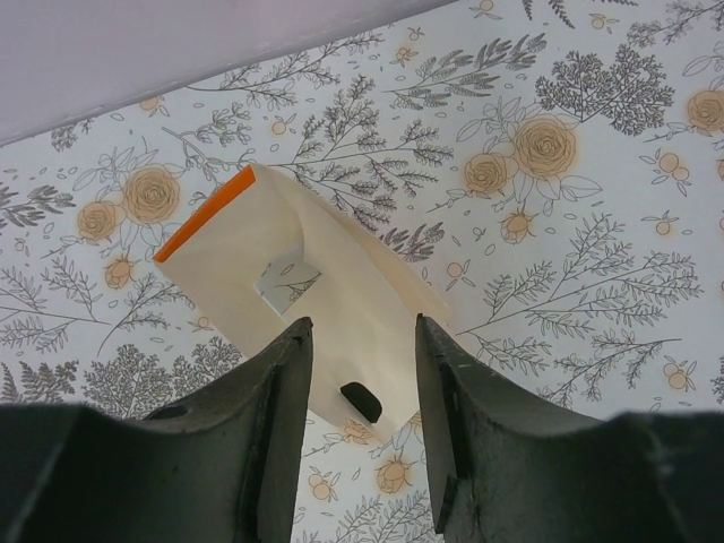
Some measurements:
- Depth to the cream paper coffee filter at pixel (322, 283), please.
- Around 0.220 m.
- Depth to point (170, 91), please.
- Around 0.305 m.
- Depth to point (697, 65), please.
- Around 0.282 m.
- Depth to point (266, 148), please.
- Around 0.295 m.
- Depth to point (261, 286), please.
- Around 0.219 m.
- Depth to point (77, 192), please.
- Around 0.300 m.
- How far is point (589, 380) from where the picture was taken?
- Around 0.269 m.
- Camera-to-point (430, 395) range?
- Around 0.111 m.
